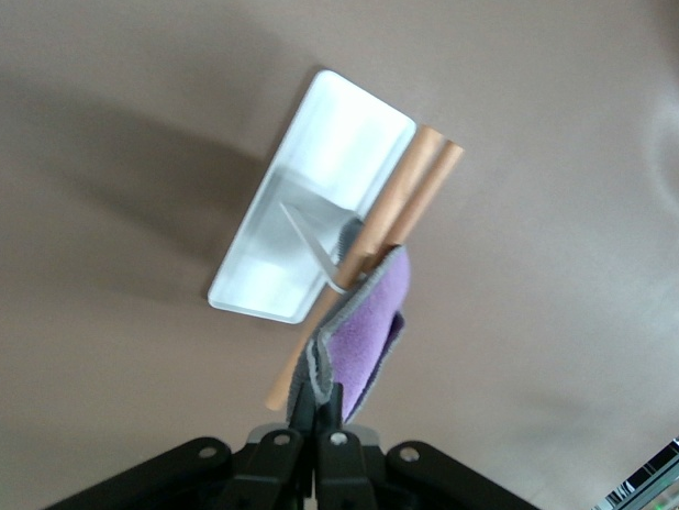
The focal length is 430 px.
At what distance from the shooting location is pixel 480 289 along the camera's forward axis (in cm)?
57.0

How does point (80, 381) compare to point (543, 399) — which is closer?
point (80, 381)

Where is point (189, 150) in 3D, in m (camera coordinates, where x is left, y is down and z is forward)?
(0.118, -0.083, 0.339)

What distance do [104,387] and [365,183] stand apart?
331mm

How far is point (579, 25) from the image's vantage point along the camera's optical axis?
0.41m

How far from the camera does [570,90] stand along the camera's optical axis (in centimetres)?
44.6

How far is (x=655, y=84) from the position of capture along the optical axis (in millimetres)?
487

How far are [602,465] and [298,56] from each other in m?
1.47

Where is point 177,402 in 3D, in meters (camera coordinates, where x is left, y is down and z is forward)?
(0.181, 0.165, 0.475)

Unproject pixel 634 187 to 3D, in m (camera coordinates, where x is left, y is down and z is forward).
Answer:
(-0.407, -0.093, 0.576)

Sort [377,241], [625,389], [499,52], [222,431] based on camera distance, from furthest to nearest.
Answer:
1. [625,389]
2. [222,431]
3. [499,52]
4. [377,241]

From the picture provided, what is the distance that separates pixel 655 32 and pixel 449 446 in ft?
2.31

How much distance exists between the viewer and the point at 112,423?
1.498 ft

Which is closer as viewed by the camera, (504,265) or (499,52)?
(499,52)

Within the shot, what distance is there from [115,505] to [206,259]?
0.32m

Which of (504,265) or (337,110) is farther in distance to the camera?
(504,265)

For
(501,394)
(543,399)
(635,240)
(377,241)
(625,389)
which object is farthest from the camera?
(625,389)

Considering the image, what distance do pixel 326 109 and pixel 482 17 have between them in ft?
0.53

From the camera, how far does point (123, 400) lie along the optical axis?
44.6 centimetres

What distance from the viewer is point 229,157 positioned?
0.35 m

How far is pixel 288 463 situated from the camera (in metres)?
0.11

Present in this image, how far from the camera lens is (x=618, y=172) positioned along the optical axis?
0.55m

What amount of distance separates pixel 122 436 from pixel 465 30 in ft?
1.78
